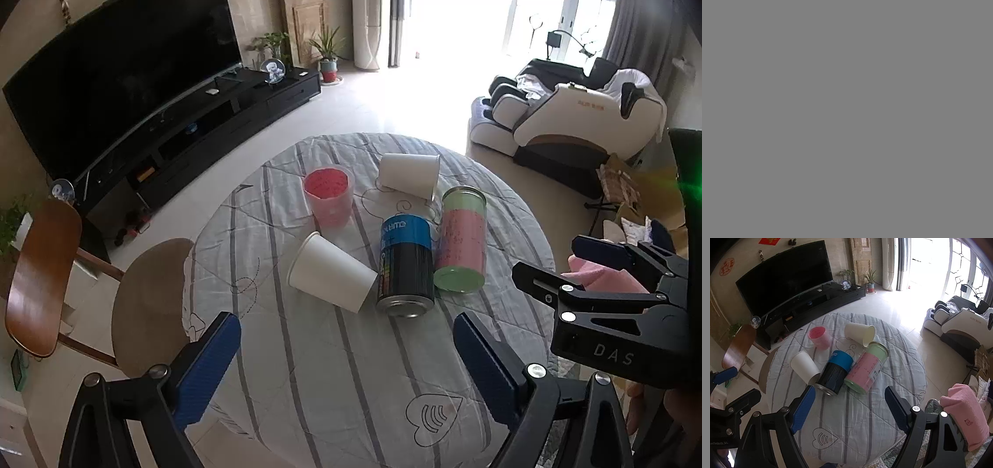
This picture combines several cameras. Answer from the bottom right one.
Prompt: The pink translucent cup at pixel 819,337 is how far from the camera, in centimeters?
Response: 31.7 centimeters

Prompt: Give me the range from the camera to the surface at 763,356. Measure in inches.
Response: 54.3 inches

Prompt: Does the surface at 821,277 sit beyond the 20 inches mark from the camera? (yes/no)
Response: yes

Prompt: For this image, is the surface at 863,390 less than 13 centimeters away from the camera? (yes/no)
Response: no

